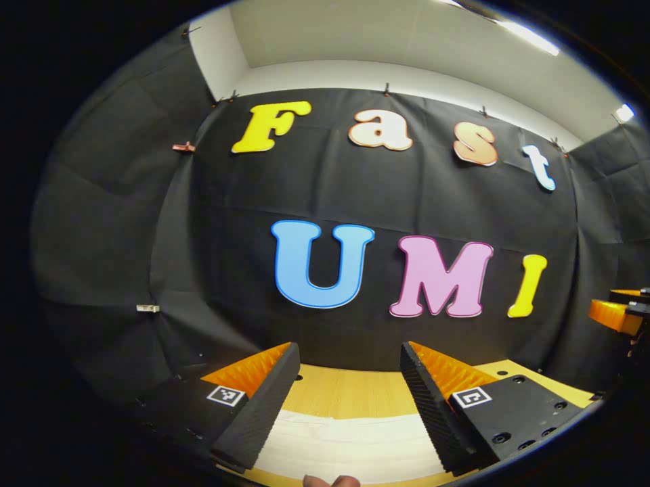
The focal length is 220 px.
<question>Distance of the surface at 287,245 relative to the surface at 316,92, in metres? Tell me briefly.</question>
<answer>As the crow flies, the surface at 316,92 to the surface at 287,245 is 0.737 metres.</answer>
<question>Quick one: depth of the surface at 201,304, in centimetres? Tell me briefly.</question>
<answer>The surface at 201,304 lies at roughly 75.1 centimetres from the camera.</answer>
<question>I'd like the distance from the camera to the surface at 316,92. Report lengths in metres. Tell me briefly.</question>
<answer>The surface at 316,92 appears at a camera distance of 0.710 metres.</answer>
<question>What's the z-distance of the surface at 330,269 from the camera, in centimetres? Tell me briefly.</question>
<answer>The camera sees the surface at 330,269 at a depth of 67.0 centimetres.</answer>
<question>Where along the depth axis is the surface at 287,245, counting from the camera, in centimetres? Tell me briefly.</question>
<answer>The estimated depth of the surface at 287,245 from the camera is 68.7 centimetres.</answer>
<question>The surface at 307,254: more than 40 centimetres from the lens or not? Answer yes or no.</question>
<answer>yes</answer>
